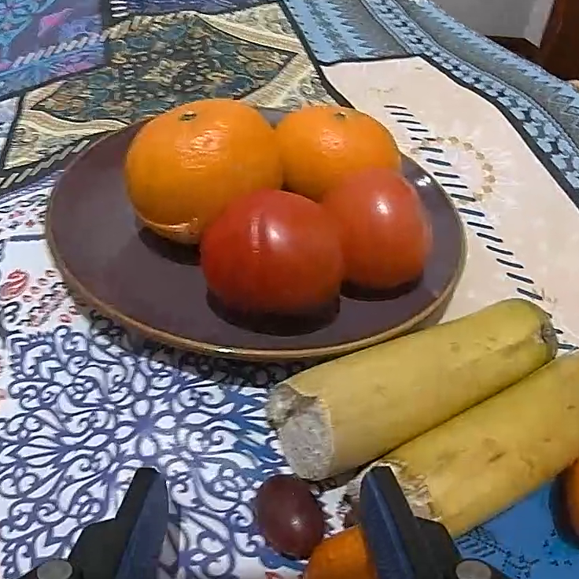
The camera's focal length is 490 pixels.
Getting the tomato seen at (271, 252) to the dark purple plate seen at (136, 276) means moving it which way on screen, right or left? Return JSON. -> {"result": "left"}
Answer up or down. In the frame, which way is the small orange seen at (210, 152) from the dark purple plate seen at (136, 276)? Return JSON. -> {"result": "up"}
Is the tomato seen at (271, 252) thinner than 20 millimeters in width? Return JSON. -> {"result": false}
Using the small orange seen at (210, 152) as the anchor, which vertical direction in the image is the tomato seen at (271, 252)? Answer up or down. Return JSON. -> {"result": "down"}
